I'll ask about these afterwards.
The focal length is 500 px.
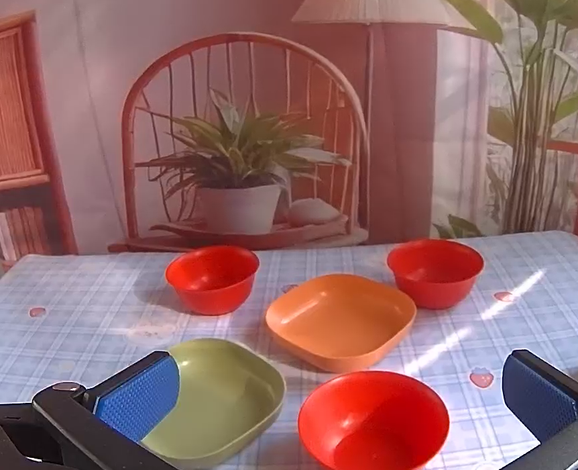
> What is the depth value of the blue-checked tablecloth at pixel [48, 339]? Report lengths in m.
0.574
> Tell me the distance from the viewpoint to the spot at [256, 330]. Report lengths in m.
0.570
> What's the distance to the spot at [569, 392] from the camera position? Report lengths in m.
0.093
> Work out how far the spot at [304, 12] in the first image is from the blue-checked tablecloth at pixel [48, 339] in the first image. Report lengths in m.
0.582
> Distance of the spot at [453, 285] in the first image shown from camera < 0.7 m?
Yes.
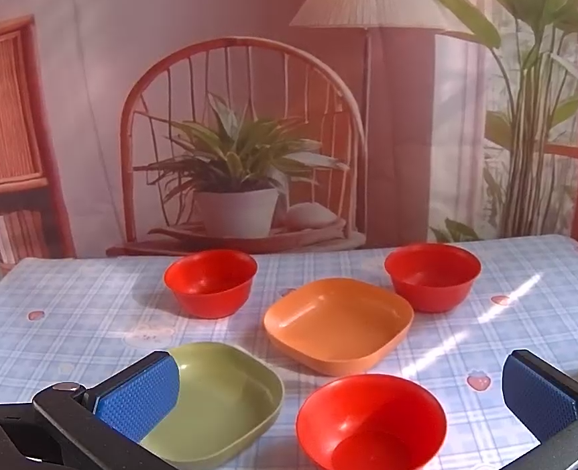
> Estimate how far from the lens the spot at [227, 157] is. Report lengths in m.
0.815
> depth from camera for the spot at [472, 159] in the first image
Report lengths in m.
0.809
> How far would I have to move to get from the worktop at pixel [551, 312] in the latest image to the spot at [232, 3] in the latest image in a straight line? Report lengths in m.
0.629
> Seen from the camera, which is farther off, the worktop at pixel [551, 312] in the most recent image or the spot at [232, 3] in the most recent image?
spot at [232, 3] in the most recent image
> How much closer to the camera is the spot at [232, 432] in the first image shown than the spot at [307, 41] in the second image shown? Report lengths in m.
0.307
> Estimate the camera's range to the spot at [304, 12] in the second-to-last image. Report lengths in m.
0.709
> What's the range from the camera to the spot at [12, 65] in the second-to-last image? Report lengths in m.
0.743
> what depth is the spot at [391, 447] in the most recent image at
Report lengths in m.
0.391
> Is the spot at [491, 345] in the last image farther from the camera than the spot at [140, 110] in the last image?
No.
